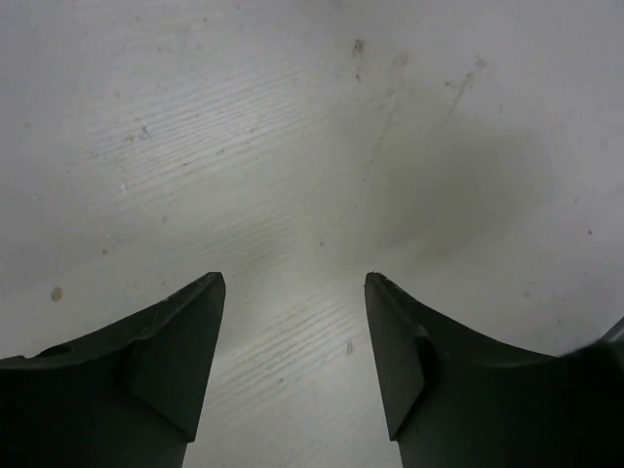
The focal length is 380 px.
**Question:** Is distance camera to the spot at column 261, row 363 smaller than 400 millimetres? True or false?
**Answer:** True.

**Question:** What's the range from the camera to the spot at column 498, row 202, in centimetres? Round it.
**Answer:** Somewhere near 26 centimetres.

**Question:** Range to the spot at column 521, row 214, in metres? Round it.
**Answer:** Maybe 0.27 metres.

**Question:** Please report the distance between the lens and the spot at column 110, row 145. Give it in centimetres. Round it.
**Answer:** About 17 centimetres.

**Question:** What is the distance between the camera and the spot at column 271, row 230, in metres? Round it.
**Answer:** I'd estimate 0.19 metres.

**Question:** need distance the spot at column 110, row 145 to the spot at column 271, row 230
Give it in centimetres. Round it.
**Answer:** About 8 centimetres, straight-line.

